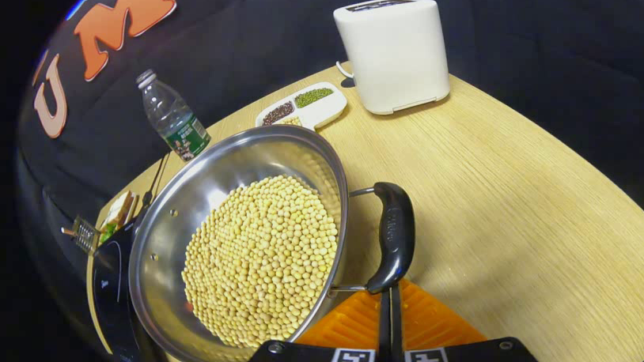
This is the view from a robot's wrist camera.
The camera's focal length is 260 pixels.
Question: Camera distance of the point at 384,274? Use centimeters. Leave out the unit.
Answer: 11.6

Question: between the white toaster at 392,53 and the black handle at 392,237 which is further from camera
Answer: white toaster

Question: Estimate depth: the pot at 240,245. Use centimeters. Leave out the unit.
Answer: 24.3

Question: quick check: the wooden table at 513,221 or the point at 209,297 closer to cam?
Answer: wooden table at 513,221

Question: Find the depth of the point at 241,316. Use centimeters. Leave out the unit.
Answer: 18.6

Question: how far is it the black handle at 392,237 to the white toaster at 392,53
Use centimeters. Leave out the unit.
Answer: 22.5

